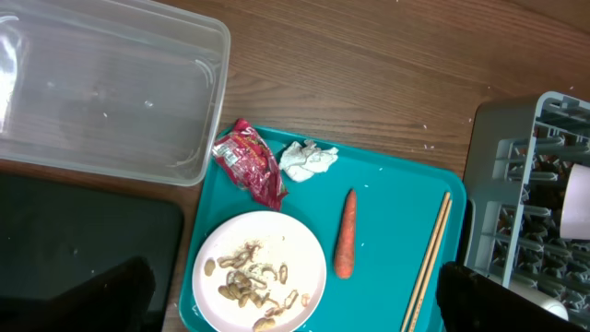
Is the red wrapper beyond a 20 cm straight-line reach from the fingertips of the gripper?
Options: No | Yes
Yes
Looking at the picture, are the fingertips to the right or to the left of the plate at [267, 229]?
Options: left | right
right
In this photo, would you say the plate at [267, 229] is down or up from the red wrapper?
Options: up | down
down
